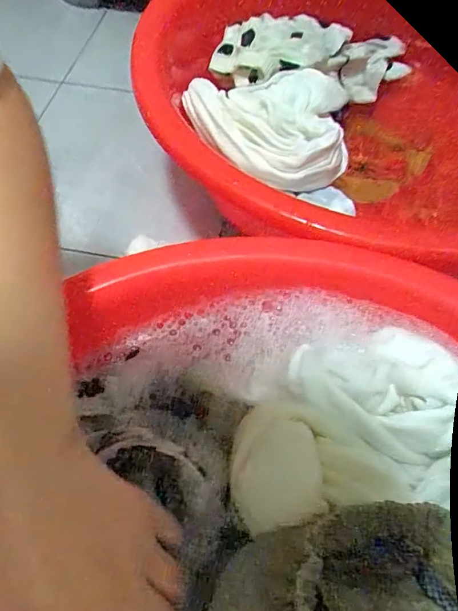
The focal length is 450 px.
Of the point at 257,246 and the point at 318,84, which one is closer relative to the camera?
the point at 257,246

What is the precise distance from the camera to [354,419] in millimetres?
285

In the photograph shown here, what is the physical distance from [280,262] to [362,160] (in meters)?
0.287

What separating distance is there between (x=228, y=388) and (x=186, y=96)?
0.342m

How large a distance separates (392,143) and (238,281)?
1.067 feet

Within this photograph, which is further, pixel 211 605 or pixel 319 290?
pixel 319 290

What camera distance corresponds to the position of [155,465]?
28.0 centimetres

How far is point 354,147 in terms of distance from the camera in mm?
528

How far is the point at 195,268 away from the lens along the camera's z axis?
328mm

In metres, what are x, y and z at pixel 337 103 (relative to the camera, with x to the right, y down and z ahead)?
(0.108, -0.202, 0.450)

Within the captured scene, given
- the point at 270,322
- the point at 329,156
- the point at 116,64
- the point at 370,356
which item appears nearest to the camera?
the point at 370,356

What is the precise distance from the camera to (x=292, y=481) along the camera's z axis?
26.6 centimetres

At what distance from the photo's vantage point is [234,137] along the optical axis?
0.473 m

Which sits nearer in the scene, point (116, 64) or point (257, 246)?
point (257, 246)

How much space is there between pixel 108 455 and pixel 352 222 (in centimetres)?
23.2

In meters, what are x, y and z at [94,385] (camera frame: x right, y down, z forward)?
(-0.092, 0.055, 0.310)

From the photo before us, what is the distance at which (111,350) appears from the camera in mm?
332

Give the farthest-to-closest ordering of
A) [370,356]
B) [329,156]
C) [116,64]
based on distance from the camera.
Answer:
1. [116,64]
2. [329,156]
3. [370,356]

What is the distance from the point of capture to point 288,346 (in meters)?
0.321

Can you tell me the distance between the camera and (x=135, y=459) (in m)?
0.280

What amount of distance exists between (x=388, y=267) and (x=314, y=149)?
6.44 inches

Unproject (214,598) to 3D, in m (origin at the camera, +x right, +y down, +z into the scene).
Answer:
(-0.008, 0.166, 0.256)

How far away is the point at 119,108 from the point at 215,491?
54.3cm
